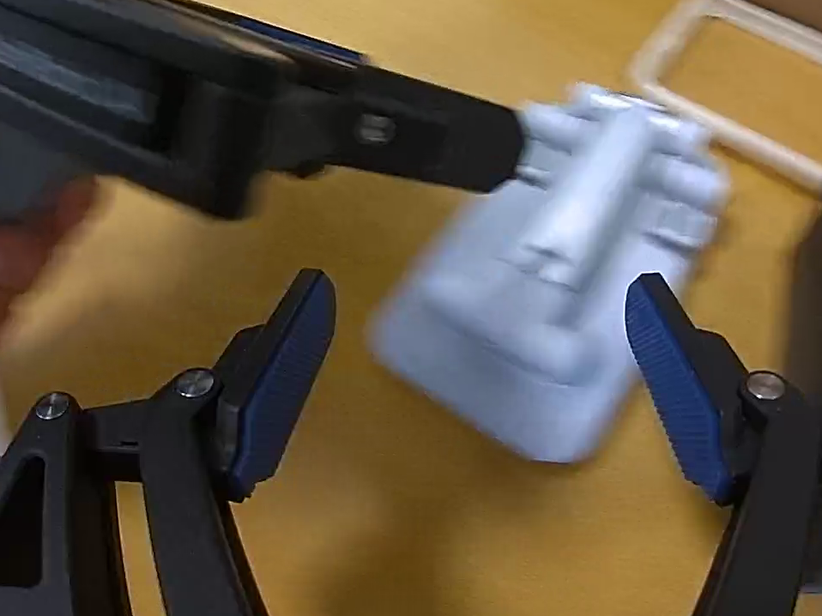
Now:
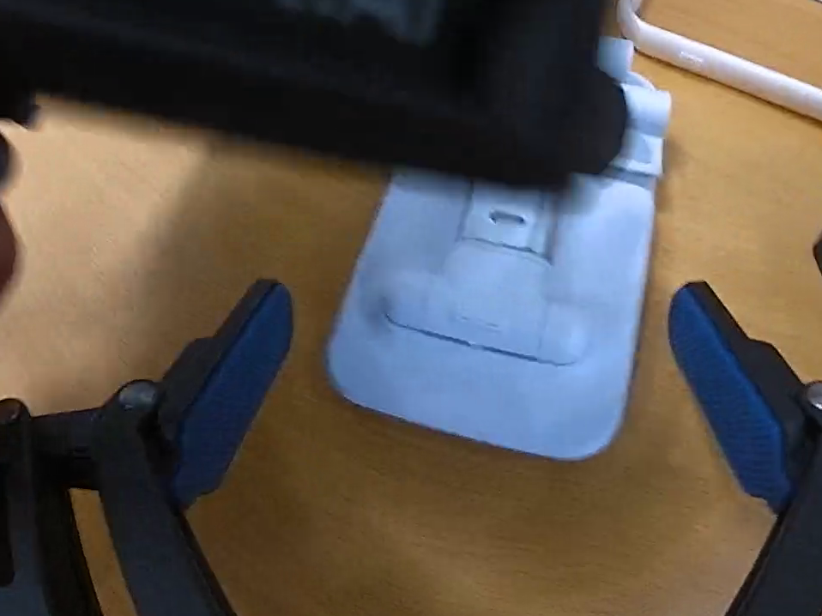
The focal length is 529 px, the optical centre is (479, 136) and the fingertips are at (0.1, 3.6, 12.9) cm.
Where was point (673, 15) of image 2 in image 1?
[694, 78]
